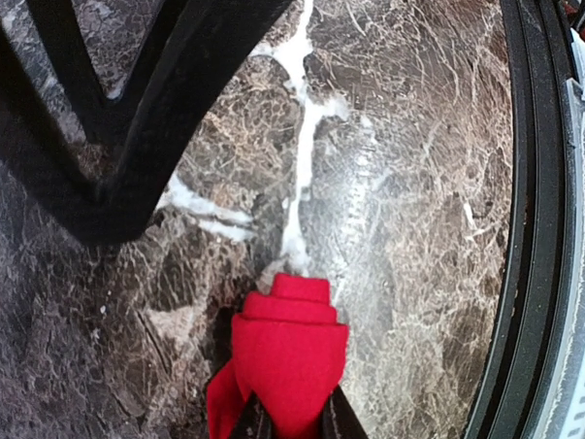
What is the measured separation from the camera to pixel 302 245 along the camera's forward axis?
0.108 metres

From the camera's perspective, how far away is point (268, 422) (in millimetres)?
70

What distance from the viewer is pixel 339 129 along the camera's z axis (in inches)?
4.55

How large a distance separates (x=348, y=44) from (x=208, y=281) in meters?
0.105

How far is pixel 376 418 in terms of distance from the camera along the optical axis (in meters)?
0.106

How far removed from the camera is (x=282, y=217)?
0.107m

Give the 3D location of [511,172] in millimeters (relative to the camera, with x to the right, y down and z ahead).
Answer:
(103, -22, 133)

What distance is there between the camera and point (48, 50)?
66mm

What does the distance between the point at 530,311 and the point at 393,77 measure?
0.407 ft

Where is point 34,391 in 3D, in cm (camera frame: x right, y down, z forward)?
(-9.1, 6.0, 8.1)

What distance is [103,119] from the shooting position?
0.085 metres

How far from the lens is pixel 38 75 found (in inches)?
3.70

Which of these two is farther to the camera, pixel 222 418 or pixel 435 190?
pixel 435 190

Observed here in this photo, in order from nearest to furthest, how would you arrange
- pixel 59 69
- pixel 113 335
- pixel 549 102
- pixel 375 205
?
pixel 59 69 < pixel 113 335 < pixel 375 205 < pixel 549 102

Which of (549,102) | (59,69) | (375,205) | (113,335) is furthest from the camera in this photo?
(549,102)

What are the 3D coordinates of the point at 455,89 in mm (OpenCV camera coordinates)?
(74, -58, 131)

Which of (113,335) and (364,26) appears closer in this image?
(113,335)

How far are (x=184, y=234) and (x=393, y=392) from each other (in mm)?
93

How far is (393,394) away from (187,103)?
116mm

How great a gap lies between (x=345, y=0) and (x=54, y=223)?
146 millimetres

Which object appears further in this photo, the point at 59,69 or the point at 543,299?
the point at 543,299

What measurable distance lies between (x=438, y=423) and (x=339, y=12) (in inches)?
7.00

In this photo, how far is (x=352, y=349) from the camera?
10.7 cm
